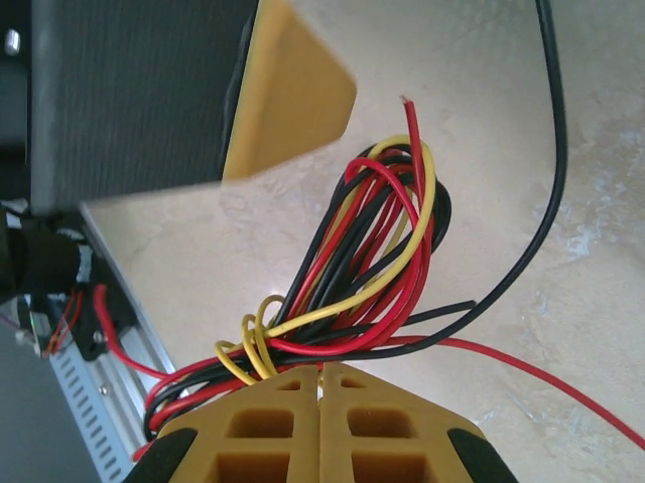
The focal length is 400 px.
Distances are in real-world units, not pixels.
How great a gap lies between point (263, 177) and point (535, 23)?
0.229 meters

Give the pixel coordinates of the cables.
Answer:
[373,242]

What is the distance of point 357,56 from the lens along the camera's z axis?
1.045 feet

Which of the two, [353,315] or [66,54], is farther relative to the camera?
[353,315]

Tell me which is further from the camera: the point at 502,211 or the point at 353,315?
the point at 502,211

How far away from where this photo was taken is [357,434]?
0.240ft

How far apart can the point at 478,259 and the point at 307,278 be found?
168mm

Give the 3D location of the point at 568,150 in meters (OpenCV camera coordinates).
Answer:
(0.160, -0.057, 0.253)

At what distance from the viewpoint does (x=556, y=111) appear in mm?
258

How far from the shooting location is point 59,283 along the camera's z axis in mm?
373

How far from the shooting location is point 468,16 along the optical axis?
0.288 meters

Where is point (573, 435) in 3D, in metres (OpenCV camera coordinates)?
(0.152, 0.117, 0.235)

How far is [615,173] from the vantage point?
24.3cm

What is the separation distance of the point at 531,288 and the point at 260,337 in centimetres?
19.3

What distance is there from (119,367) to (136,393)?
0.102 ft

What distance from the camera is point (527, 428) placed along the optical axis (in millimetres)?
244

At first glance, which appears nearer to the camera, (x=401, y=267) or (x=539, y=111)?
(x=401, y=267)

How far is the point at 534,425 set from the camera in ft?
0.798
